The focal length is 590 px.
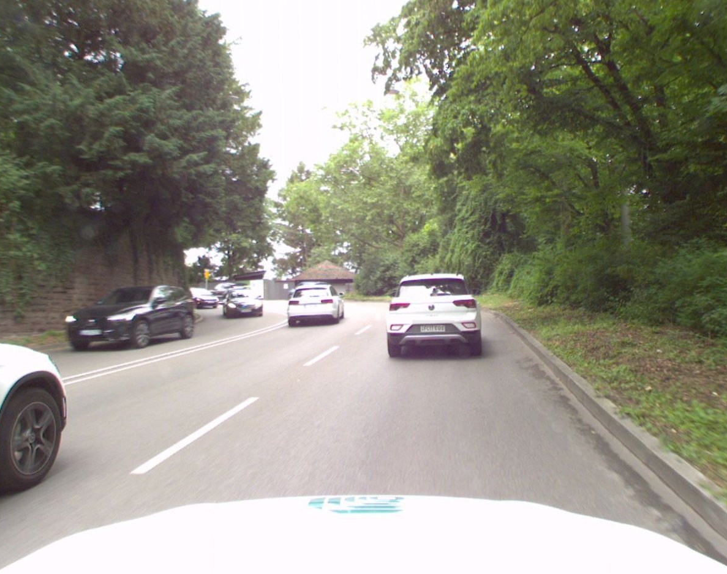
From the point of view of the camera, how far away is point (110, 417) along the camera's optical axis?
21.8 feet

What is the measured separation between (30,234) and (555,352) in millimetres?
14579

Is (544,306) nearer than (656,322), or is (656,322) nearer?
(656,322)

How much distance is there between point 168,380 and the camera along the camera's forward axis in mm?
9256

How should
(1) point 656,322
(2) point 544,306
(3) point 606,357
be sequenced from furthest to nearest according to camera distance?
1. (2) point 544,306
2. (1) point 656,322
3. (3) point 606,357

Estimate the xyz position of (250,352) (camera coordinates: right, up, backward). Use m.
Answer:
(-2.47, -1.40, -12.91)

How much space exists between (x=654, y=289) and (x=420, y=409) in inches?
309

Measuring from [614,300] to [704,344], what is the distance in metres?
5.71

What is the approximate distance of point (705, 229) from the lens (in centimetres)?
1074

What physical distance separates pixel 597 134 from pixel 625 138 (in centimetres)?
232

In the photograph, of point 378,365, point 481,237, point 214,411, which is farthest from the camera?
point 481,237

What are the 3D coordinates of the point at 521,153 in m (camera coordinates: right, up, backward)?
(5.86, 4.91, -22.19)

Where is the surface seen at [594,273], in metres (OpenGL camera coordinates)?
(5.94, 0.35, -15.51)

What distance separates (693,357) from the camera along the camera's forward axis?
7.93 meters

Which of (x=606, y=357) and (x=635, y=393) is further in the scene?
(x=606, y=357)

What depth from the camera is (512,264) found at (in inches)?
1063

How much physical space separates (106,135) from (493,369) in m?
12.4

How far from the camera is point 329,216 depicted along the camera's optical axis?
4231 centimetres

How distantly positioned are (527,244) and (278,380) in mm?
22945

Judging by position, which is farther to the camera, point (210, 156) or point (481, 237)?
point (481, 237)

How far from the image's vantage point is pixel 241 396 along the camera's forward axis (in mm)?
7734

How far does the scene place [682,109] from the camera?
9895 mm

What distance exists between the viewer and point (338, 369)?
9.78m
